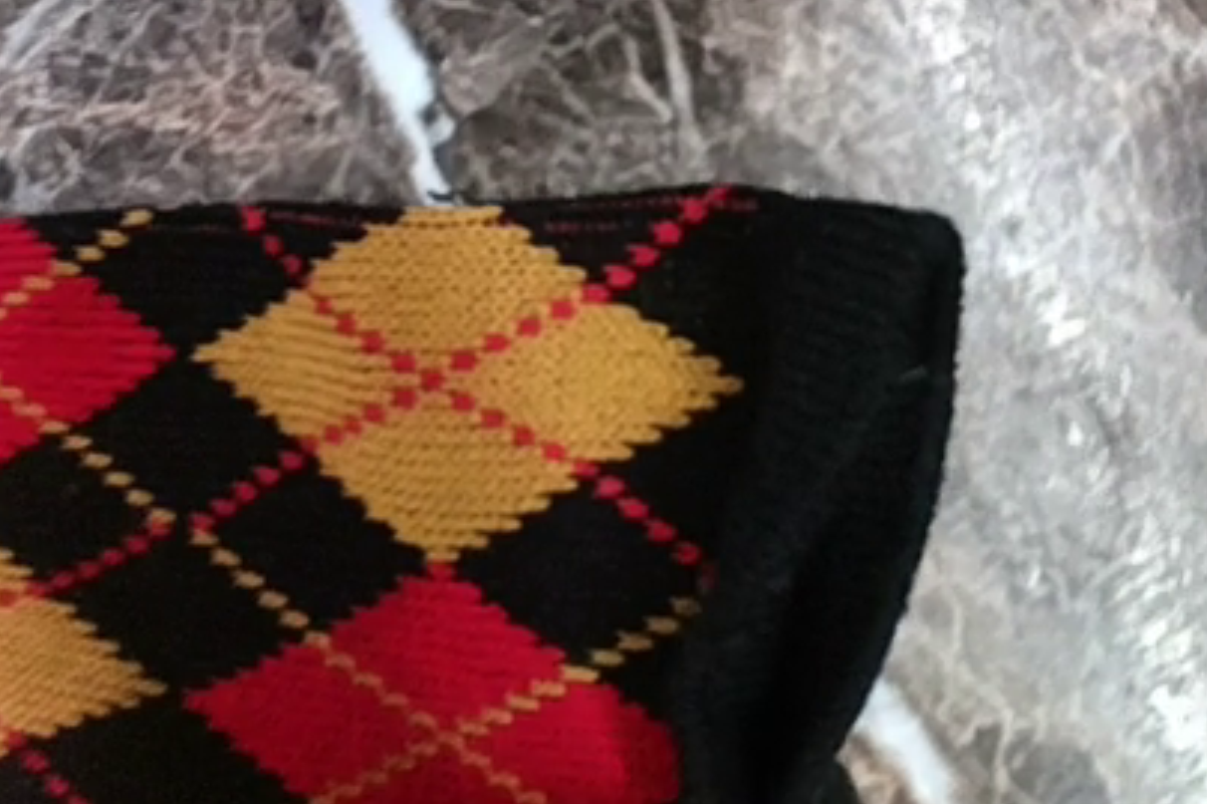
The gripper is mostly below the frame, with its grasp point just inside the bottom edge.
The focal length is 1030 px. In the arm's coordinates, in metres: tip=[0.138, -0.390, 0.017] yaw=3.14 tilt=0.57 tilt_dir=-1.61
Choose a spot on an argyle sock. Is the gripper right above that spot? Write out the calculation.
Argyle sock: pixel (285, 551)
Where the gripper would land: (772, 784)
Gap right in the image ≈ -0.048 m
Gap up in the image ≈ 0.026 m
Image right, in the arm's axes = (cos(yaw), sin(yaw)) = (cos(3.14), sin(3.14)) = (-1.000, 0.002)
Image up, in the arm's axes = (-sin(yaw), cos(yaw)) = (-0.002, -1.000)
Move = gap right · image right + gap up · image up = -0.048 · (-1.000, 0.002) + 0.026 · (-0.002, -1.000) = (0.048, -0.026) m
New position = tip + move = (0.138, -0.390) + (0.048, -0.026) = (0.186, -0.416) m
Distance to move = √(0.048² + (-0.026)²) = 0.055 m
Lined up (within 0.02 m)? 0.055 ≥ 0.02, so no
